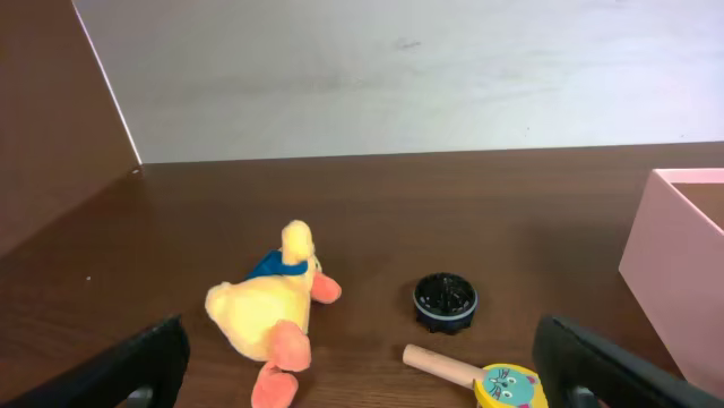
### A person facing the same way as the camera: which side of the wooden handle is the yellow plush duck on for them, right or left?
left

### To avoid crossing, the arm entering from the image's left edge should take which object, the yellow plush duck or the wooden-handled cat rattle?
the yellow plush duck

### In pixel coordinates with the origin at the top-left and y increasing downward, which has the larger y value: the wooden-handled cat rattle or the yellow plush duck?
the wooden-handled cat rattle

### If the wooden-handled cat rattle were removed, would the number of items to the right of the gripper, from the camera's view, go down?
yes

